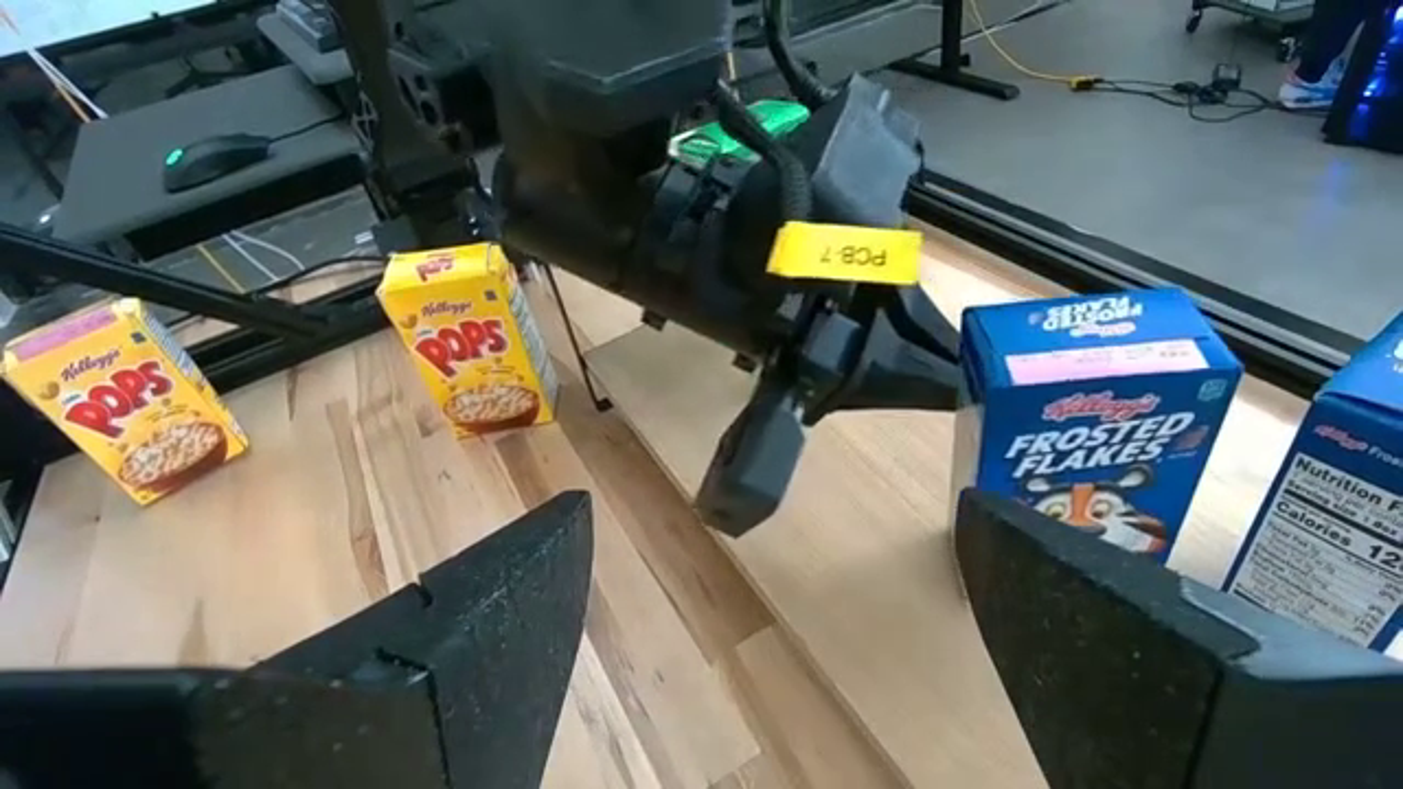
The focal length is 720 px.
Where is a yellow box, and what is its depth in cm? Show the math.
Position in the image: (99, 369)
Edge pixels: (56, 323), (197, 474)
Span in the image = √((197 - 56)² + (474 - 323)²) = 207 px
True span ≈ 12.9 cm
Distance = focal length · true span / span in the image = 720 · 12.9 / 207 = 44.9 cm
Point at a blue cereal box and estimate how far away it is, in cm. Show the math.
Position in the image: (1103, 373)
Edge pixels: (963, 356), (1213, 440)
Span in the image = √((1213 - 963)² + (440 - 356)²) = 264 px
True span ≈ 8.2 cm
Distance = focal length · true span / span in the image = 720 · 8.2 / 264 = 22.4 cm
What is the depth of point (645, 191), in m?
0.25
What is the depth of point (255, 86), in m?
1.19
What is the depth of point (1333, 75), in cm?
259.8
